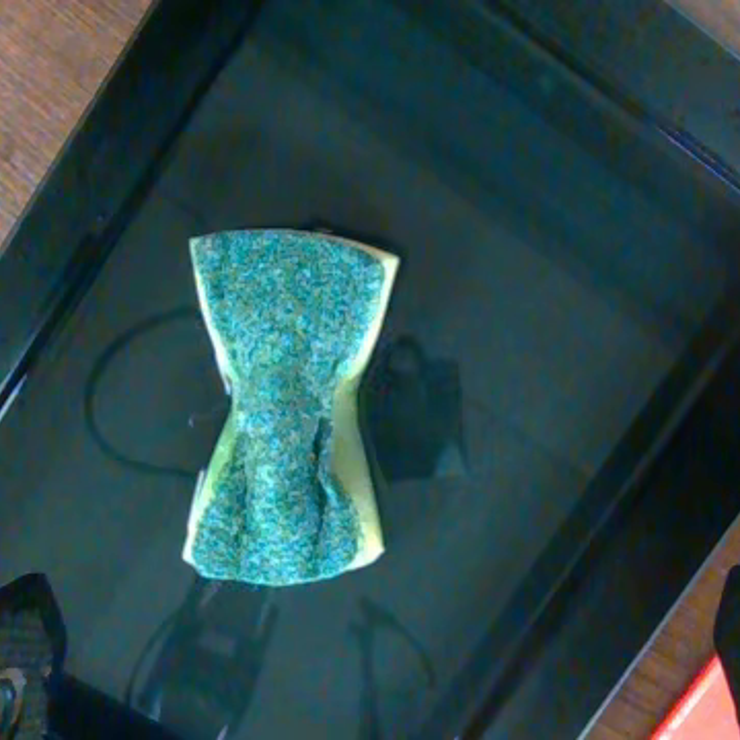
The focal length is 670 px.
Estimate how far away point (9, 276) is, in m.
0.161
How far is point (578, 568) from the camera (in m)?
0.211
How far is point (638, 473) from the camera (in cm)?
21.0
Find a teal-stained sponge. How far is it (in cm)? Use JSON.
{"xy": [294, 286], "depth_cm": 16.5}
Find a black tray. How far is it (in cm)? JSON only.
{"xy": [646, 235], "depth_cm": 20.2}
